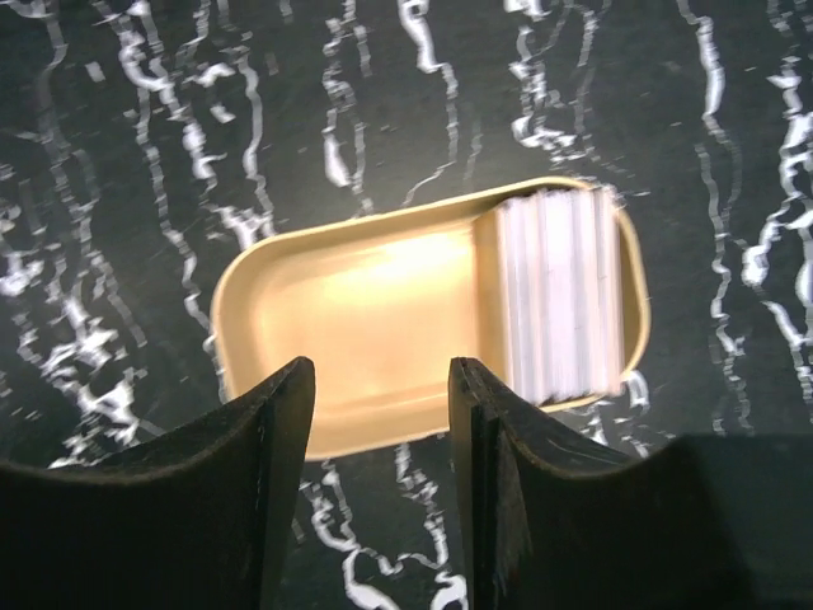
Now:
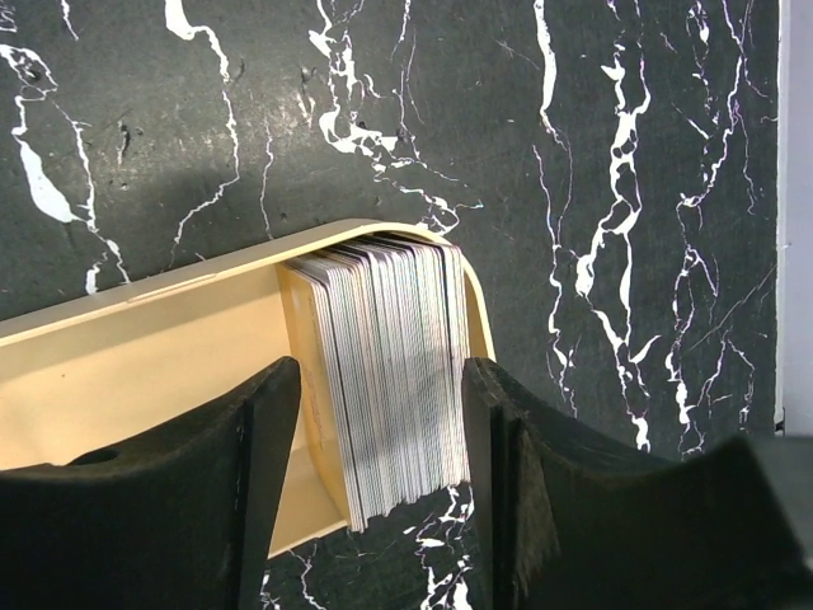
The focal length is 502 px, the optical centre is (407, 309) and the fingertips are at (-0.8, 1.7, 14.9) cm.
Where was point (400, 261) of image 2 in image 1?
[564, 195]
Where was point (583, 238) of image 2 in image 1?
[751, 230]
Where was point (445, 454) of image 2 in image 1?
[593, 361]
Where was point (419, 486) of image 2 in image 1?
[568, 387]
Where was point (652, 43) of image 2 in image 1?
out of view
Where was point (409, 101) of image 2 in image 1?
[584, 109]
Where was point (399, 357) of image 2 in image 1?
[558, 264]
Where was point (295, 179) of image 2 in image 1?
[494, 165]
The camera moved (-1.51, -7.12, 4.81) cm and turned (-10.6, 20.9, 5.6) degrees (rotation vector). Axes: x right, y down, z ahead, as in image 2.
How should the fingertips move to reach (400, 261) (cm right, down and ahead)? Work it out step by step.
In image 1: (564, 195)
Lens distortion: small
Corrected for the turn = (564, 195) rotated by (10.6, -20.9, -5.6) degrees = (363, 92)
Parallax in y = 92 - 261 = -169 px
Pixels from centre = 92 - 309 = -217 px
Depth = (focal length * move down - pixels from centre * move ahead) / parallax = (502 * (-7.12) - (-217) * 4.81) / (-169) = (-3574.24 - (-1043.77)) / (-169) = -2530.47 / (-169) = 15.0 cm
Right of the camera = (x - centre x) * depth / focal length = (400 - 407) * 15.0 / 502 = -0.2 cm
Down from the camera = (y - centre y) * depth / focal length = (261 - 309) * 15.0 / 502 = -1.4 cm
Offset = (right, down, depth) - fingertips = (-0.2, -1.4, 15.0) - (-0.8, 1.7, 14.9) = (0.6, -3.1, 0.1) cm
Would closing now pinch that exact spot? no
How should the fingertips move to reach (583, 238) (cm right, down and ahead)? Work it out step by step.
In image 1: (751, 230)
Lens distortion: small
Corrected for the turn = (751, 230) rotated by (10.6, -20.9, -5.6) degrees = (525, 129)
Parallax in y = 129 - 238 = -109 px
Pixels from centre = 129 - 309 = -180 px
Depth = (focal length * move down - pixels from centre * move ahead) / parallax = (502 * (-7.12) - (-180) * 4.81) / (-109) = (-3574.24 - (-865.8)) / (-109) = -2708.44 / (-109) = 24.8 cm
Right of the camera = (x - centre x) * depth / focal length = (583 - 407) * 24.8 / 502 = 8.7 cm
Down from the camera = (y - centre y) * depth / focal length = (238 - 309) * 24.8 / 502 = -3.5 cm
Offset = (right, down, depth) - fingertips = (8.7, -3.5, 24.8) - (-0.8, 1.7, 14.9) = (9.5, -5.2, 9.9) cm
Would closing now pinch that exact spot? no
